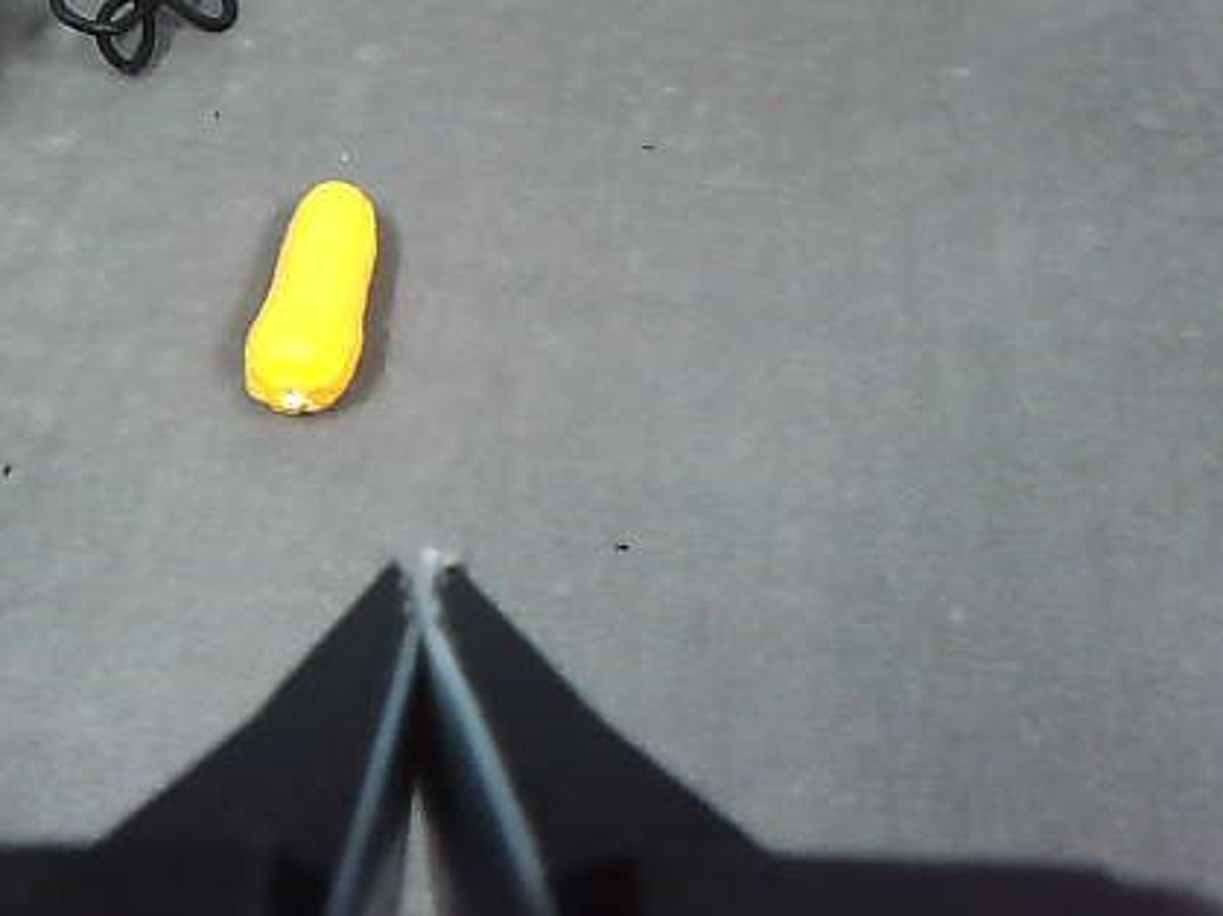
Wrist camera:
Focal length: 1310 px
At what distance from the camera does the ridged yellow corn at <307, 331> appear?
about 0.526m
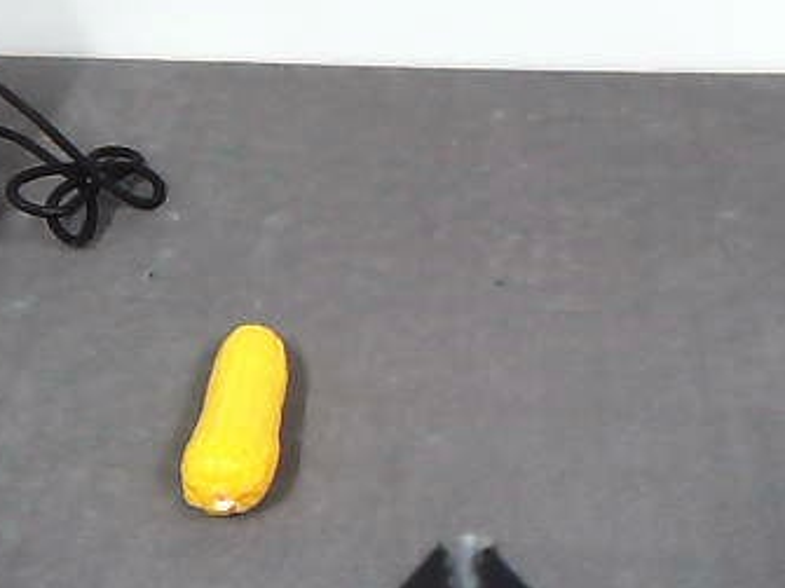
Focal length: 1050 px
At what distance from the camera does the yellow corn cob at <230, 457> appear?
about 0.517m
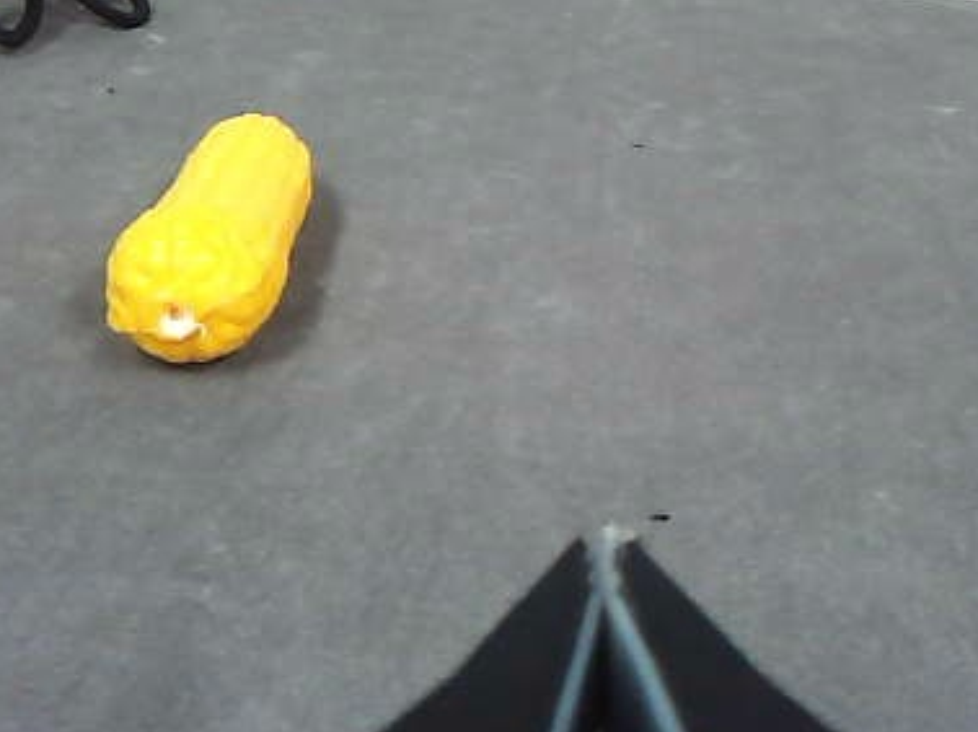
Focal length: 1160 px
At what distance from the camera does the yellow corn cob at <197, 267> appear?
about 0.321m
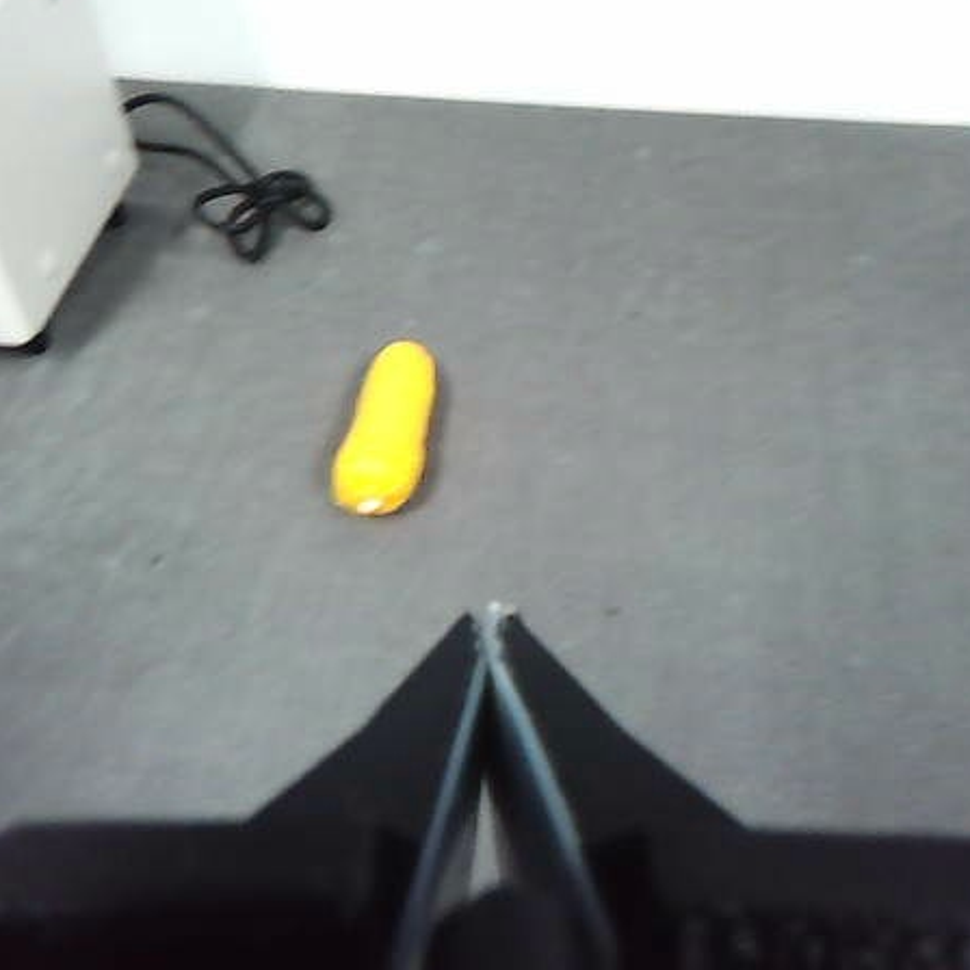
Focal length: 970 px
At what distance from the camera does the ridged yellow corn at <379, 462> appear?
about 0.524m
